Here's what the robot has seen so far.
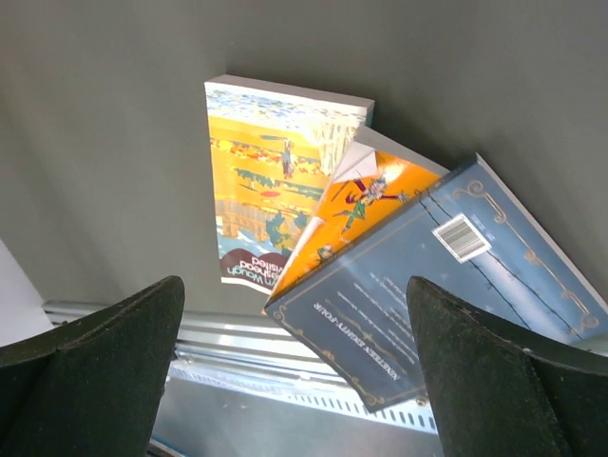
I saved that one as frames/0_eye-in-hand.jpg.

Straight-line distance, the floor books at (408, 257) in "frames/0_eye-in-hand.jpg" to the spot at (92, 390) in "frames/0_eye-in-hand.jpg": 0.215 m.
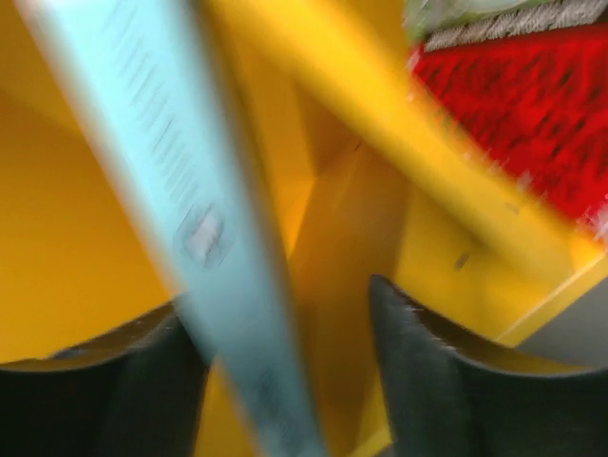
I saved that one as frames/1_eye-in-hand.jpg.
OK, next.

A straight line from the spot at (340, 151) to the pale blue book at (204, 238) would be 0.256 m long.
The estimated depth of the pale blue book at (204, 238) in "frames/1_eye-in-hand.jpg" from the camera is 0.075 m.
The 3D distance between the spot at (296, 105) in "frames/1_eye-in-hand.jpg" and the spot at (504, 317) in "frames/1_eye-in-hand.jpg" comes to 0.211 m.
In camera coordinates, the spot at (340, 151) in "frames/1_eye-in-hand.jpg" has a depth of 0.316 m.
